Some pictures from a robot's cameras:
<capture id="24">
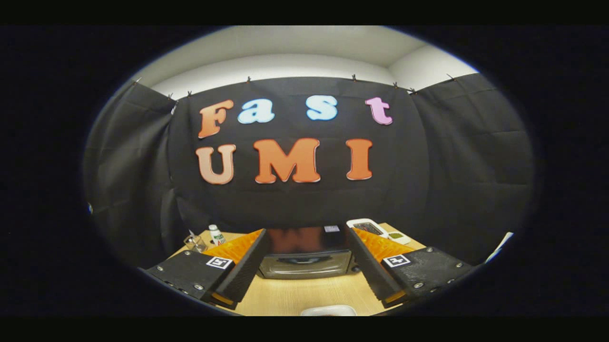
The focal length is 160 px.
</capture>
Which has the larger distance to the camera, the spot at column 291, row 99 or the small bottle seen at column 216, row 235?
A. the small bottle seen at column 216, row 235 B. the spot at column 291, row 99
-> B. the spot at column 291, row 99
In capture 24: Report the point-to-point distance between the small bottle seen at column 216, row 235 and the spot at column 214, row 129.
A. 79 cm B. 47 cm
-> A. 79 cm
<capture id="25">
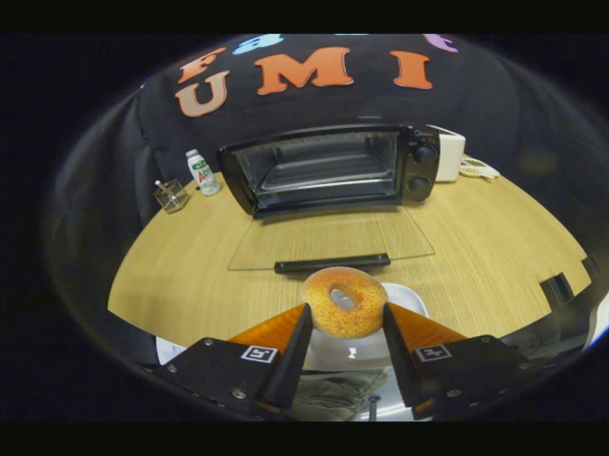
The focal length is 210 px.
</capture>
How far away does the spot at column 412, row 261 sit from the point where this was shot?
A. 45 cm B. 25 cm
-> B. 25 cm
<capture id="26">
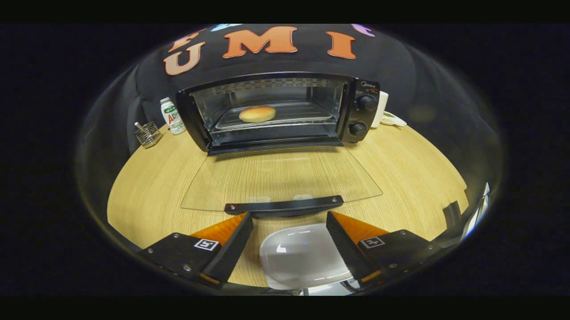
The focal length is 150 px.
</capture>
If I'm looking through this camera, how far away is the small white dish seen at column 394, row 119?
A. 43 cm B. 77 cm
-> A. 43 cm
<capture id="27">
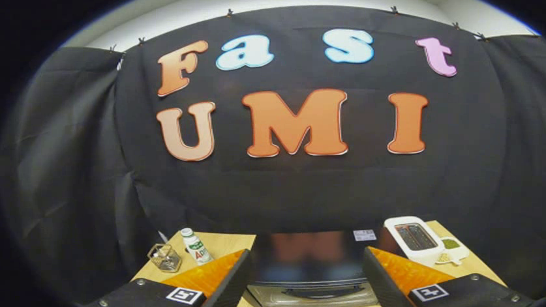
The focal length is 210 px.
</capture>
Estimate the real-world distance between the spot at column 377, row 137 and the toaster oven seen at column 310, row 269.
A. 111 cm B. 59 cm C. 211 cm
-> B. 59 cm
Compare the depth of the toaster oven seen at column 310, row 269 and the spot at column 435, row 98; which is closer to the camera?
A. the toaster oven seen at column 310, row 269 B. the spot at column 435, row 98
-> A. the toaster oven seen at column 310, row 269
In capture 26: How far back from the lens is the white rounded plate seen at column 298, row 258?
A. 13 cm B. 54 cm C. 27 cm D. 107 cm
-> A. 13 cm
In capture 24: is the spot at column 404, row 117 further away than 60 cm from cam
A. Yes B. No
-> A. Yes
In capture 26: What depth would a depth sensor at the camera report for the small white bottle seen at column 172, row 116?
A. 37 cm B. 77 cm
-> A. 37 cm
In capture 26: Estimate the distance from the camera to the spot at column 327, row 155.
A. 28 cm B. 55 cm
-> A. 28 cm
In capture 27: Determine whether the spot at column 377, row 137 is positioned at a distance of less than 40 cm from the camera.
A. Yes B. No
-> B. No
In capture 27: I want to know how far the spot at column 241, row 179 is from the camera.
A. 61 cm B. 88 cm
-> B. 88 cm
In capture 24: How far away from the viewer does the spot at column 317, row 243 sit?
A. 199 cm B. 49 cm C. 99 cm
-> B. 49 cm
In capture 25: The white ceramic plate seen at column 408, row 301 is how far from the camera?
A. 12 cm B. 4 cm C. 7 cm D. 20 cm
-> D. 20 cm
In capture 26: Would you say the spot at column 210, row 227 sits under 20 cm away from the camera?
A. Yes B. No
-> A. Yes
